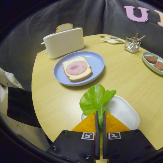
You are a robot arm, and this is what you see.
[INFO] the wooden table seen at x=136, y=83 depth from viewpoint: 9 inches
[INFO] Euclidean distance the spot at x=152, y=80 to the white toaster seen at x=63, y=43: 19 inches
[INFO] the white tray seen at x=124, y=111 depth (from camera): 7 inches
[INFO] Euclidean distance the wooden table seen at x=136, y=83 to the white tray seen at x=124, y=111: 5 inches
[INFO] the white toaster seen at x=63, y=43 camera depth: 13 inches
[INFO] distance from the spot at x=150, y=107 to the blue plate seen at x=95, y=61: 12 inches
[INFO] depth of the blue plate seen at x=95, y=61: 12 inches
